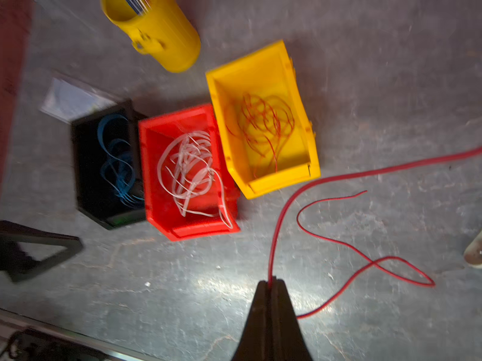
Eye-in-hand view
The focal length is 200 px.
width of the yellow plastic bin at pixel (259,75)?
0.120 metres
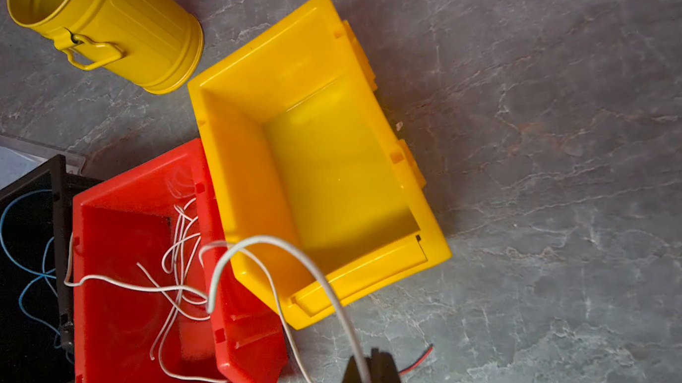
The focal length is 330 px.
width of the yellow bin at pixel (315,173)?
0.118 metres
